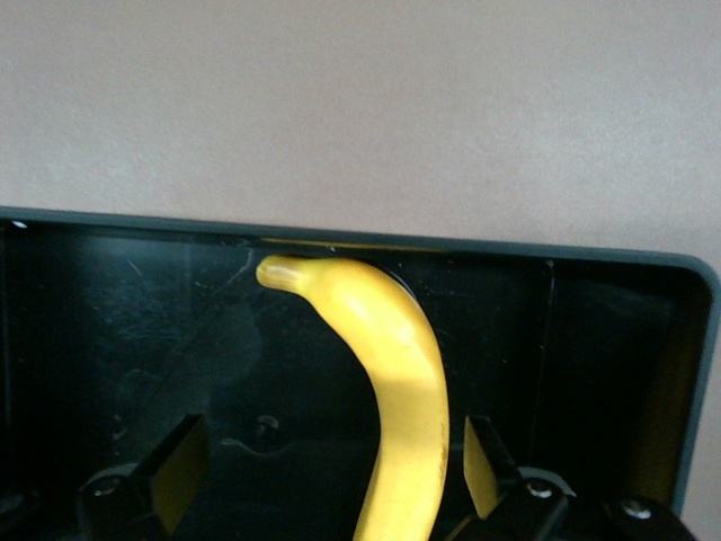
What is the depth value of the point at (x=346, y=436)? The point at (x=346, y=436) sits about 0.24 m away.
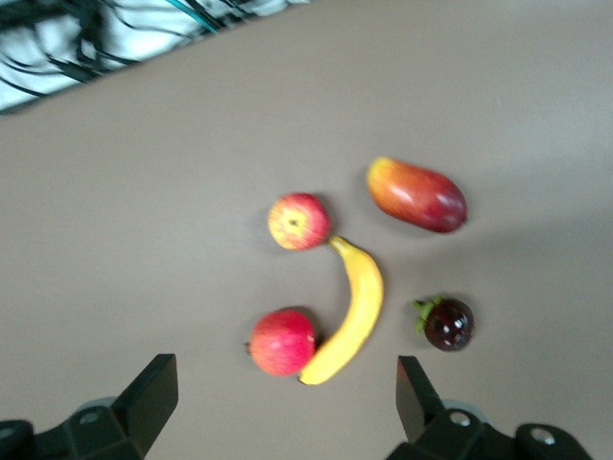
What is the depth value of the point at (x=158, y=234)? The point at (x=158, y=234) sits about 0.52 m away.
